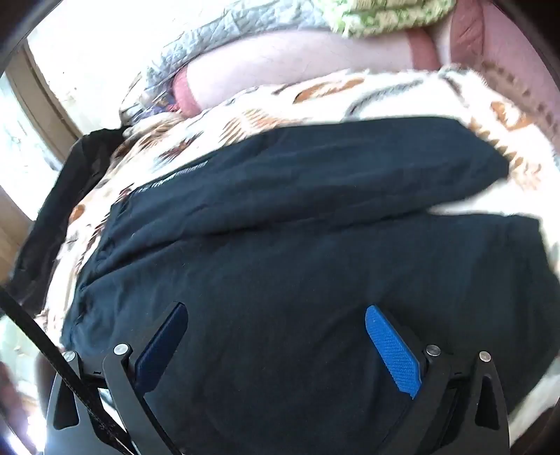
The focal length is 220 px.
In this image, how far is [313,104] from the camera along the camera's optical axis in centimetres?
30.3

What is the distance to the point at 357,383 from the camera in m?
0.096

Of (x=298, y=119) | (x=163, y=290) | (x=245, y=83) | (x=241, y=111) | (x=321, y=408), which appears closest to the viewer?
(x=321, y=408)

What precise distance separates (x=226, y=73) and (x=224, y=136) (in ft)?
0.902

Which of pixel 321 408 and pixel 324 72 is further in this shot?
pixel 324 72

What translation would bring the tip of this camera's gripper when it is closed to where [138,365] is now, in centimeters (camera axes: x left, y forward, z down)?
(5.1, -7.2, 0.9)

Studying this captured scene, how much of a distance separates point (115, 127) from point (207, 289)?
82.3 centimetres

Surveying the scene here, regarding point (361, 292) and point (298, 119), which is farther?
point (298, 119)

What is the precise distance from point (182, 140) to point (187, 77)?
0.253 m

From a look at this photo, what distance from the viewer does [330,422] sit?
8.6 cm

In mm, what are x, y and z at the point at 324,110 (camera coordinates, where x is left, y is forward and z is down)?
(-73, 278, -197)

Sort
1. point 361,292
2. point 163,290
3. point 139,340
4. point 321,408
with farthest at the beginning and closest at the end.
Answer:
point 163,290
point 361,292
point 321,408
point 139,340

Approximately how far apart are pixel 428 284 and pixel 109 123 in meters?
0.972

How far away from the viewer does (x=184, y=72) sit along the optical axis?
44.3cm

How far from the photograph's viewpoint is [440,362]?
53 millimetres

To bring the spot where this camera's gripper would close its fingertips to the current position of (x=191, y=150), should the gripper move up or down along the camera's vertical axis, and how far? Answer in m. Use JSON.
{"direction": "up", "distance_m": 0.203}

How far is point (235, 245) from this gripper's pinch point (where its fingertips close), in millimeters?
62

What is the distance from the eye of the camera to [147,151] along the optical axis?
0.468 meters

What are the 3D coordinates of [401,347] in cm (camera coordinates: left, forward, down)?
(-5.0, 6.9, 4.3)

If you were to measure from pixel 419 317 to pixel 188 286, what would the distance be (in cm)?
16.6

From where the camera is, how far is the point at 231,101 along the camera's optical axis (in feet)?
1.495

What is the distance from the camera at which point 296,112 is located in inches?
11.75

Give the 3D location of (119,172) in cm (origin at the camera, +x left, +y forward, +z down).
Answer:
(43.4, 45.8, -19.1)

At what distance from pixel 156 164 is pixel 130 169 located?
11.9 cm

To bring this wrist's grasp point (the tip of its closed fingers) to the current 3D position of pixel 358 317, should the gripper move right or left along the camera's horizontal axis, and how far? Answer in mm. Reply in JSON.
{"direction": "right", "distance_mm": 48}

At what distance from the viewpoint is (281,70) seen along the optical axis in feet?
1.306

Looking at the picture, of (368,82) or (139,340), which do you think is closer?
(139,340)
